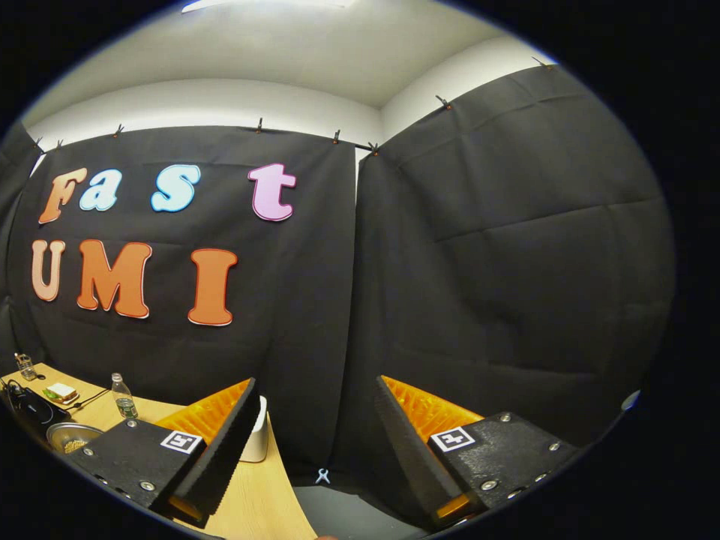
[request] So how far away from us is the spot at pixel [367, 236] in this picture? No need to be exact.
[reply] 0.86m from the camera.
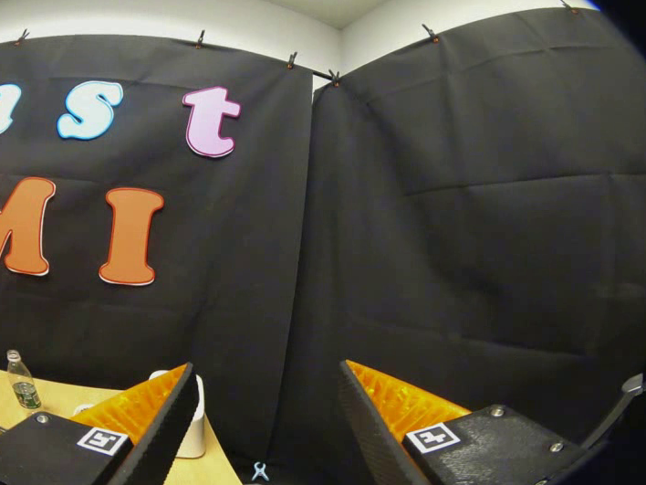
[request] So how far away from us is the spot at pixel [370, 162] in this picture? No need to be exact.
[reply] 0.74m from the camera.
